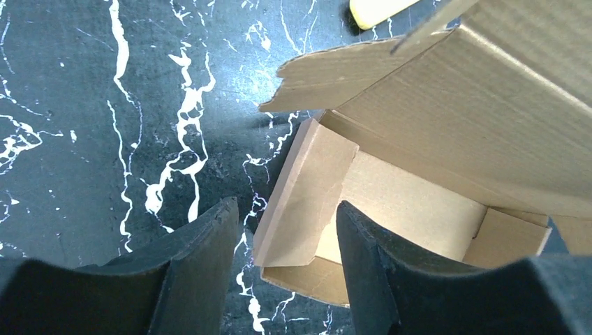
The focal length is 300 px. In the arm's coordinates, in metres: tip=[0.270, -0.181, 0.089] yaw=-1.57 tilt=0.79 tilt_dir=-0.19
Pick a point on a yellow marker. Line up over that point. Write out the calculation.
Yellow marker: pixel (371, 15)
Going straight down, the gripper lands at: (279, 198)
Gap right in the picture: about 0.066 m
Gap up in the picture: about 0.115 m
Picture right, in the arm's axes = (cos(yaw), sin(yaw)) = (cos(-1.57), sin(-1.57)) = (0.001, -1.000)
Picture up, in the arm's axes = (-sin(yaw), cos(yaw)) = (1.000, 0.001)
Move = gap right * picture right + gap up * picture up = 0.066 * (0.001, -1.000) + 0.115 * (1.000, 0.001) = (0.115, -0.066) m
Goal = tip + move = (0.270, -0.181) + (0.115, -0.066) = (0.385, -0.247) m
Distance to move = sqrt(0.115^2 + (-0.066)^2) = 0.133 m
Lined up to begin with (within 0.02 m)? 0.133 >= 0.02, so no
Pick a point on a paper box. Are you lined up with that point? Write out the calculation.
Paper box: pixel (447, 141)
Going straight down, the gripper lands at: (279, 198)
Gap right in the picture: about 0.083 m
Gap up in the picture: about 0.033 m
Picture right, in the arm's axes = (cos(yaw), sin(yaw)) = (cos(-1.57), sin(-1.57)) = (0.001, -1.000)
Picture up, in the arm's axes = (-sin(yaw), cos(yaw)) = (1.000, 0.001)
Move = gap right * picture right + gap up * picture up = 0.083 * (0.001, -1.000) + 0.033 * (1.000, 0.001) = (0.033, -0.083) m
Goal = tip + move = (0.270, -0.181) + (0.033, -0.083) = (0.303, -0.264) m
Distance to move = sqrt(0.033^2 + (-0.083)^2) = 0.089 m
Lined up (within 0.02 m)? 0.089 >= 0.02, so no
